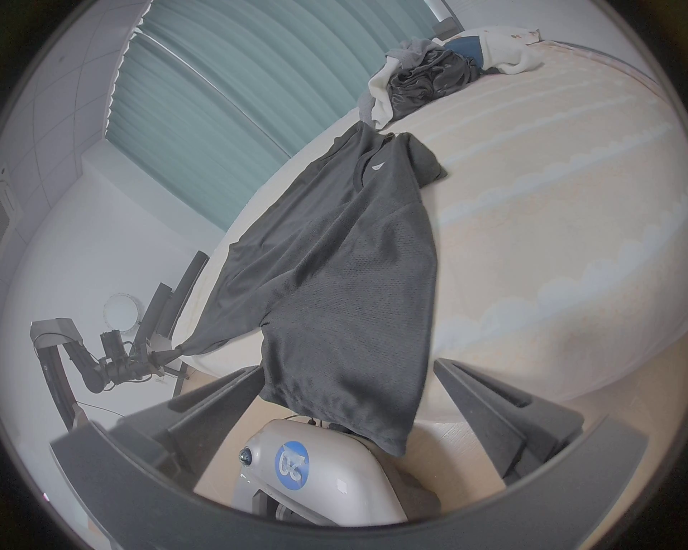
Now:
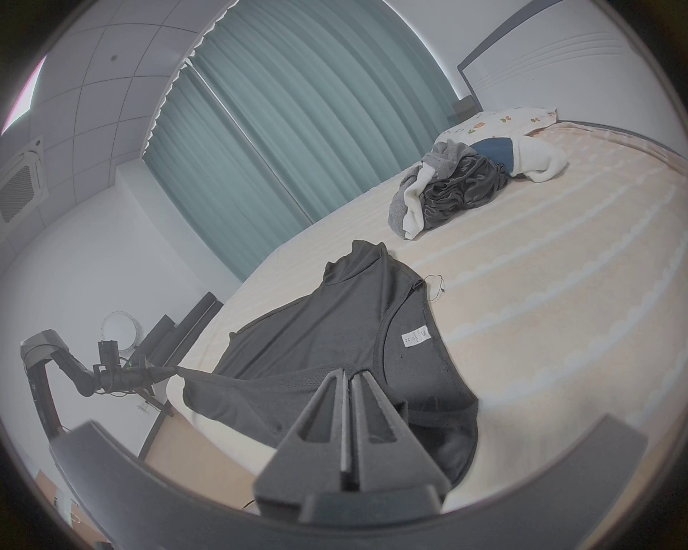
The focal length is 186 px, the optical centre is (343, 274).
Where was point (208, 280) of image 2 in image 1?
[196, 239]
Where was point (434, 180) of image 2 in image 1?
[398, 69]
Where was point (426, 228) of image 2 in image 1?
[395, 116]
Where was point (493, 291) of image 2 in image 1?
[459, 136]
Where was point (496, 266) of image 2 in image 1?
[462, 122]
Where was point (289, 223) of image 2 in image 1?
[268, 164]
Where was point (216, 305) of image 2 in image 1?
[208, 263]
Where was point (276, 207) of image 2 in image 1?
[251, 148]
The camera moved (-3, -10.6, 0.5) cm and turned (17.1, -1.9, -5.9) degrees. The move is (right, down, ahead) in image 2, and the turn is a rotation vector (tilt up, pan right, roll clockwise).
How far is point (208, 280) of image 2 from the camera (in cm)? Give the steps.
Match in image 1: (196, 239)
Lens distortion: too large to triangulate
Depth ≈ 222.7 cm
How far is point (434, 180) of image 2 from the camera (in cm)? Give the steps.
Match in image 1: (398, 69)
Lens distortion: too large to triangulate
Depth ≈ 32.4 cm
